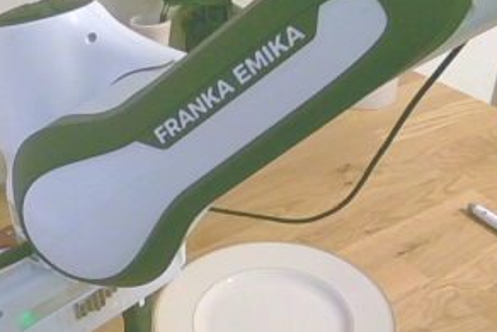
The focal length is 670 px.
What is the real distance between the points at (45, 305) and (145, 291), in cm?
10.2
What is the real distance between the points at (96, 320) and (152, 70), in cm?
22.3
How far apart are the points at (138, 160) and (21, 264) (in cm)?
20.3
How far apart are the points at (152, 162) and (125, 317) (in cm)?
30.7
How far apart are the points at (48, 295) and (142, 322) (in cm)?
12.1
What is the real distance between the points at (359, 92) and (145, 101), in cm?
9.6
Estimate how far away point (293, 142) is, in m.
0.296
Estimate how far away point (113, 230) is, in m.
0.327
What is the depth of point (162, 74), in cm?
39.7
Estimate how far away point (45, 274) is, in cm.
48.0
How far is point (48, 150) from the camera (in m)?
0.329
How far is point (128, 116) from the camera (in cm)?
30.9
